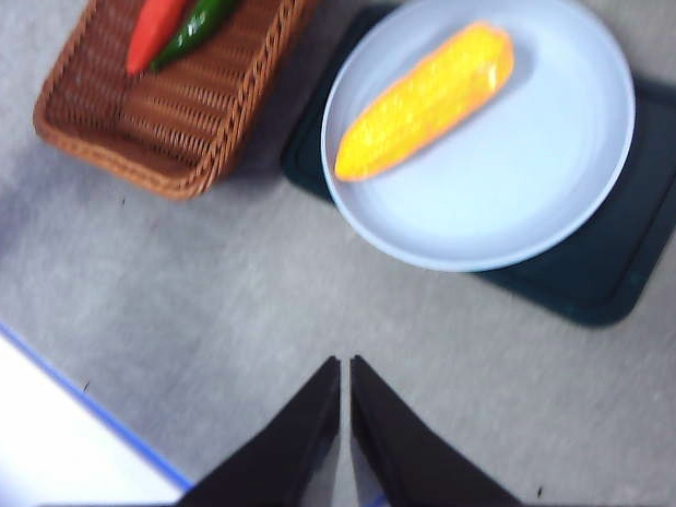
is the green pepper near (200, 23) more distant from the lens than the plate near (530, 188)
Yes.
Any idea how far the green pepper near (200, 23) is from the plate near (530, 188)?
About 29.4 cm.
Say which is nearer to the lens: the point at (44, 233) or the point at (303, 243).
The point at (303, 243).
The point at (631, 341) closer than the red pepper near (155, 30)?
Yes.
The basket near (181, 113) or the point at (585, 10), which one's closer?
The point at (585, 10).
